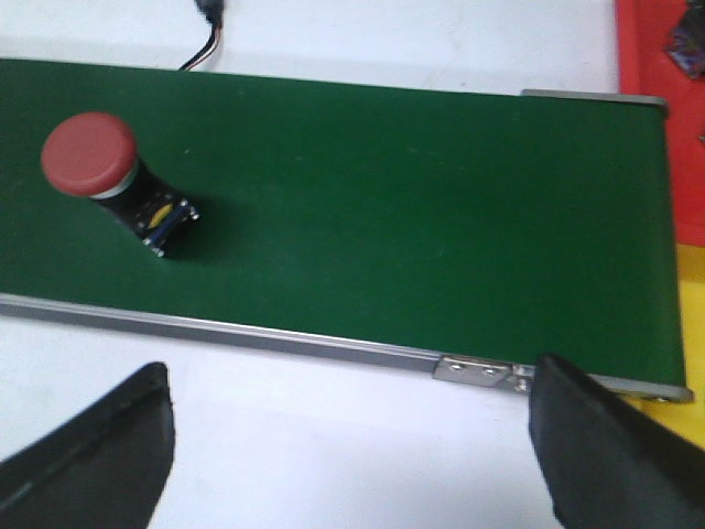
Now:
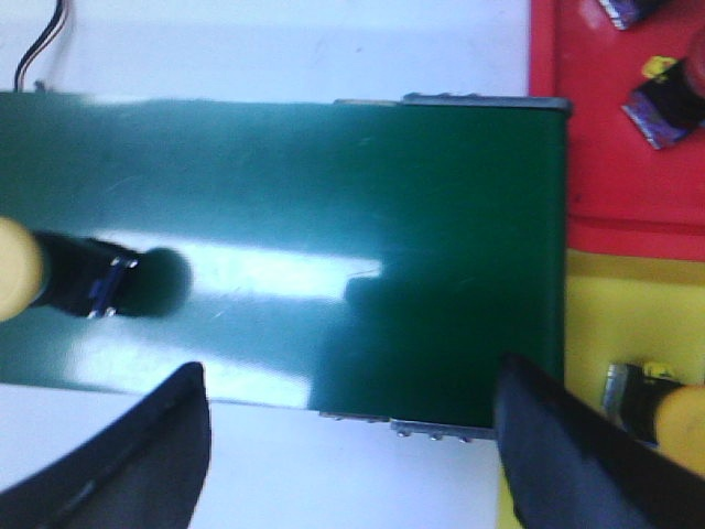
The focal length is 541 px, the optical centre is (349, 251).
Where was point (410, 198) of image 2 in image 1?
[528, 169]
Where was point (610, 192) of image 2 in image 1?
[695, 206]
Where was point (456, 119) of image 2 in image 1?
[568, 108]
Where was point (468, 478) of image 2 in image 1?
hidden
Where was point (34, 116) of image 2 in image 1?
[206, 89]
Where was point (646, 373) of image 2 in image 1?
out of view
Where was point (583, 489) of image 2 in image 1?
on the gripper
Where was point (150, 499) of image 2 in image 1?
on the gripper
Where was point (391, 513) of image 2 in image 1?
[489, 502]
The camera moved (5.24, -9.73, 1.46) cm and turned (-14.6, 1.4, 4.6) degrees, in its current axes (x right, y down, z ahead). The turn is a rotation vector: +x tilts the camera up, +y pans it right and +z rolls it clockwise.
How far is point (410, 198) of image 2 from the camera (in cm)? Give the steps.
Same point in image 1: (528, 169)
Lens distortion: small
Corrected for the turn = (528, 169) rotated by (14.6, -1.4, -4.6) degrees = (513, 5)
Shift in y = 5 − 198 = -193 px
Pixels from centre = 5 − 251 = -246 px
Depth = (focal length × move down − pixels from centre × move ahead) ÷ shift = (541 × (-9.73) − (-246) × 1.46) ÷ (-193) = (-5263.93 − (-359.16)) ÷ (-193) = -4904.77 ÷ (-193) = 25.4 cm
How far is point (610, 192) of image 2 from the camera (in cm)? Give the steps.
Same point in image 1: (695, 206)
Lens distortion: small
Corrected for the turn = (695, 206) rotated by (14.6, -1.4, -4.6) degrees = (687, 34)
Shift in y = 34 − 192 = -158 px
Pixels from centre = 34 − 251 = -217 px
Depth = (focal length × move down − pixels from centre × move ahead) ÷ shift = (541 × (-9.73) − (-217) × 1.46) ÷ (-158) = (-5263.93 − (-316.82)) ÷ (-158) = -4947.11 ÷ (-158) = 31.3 cm
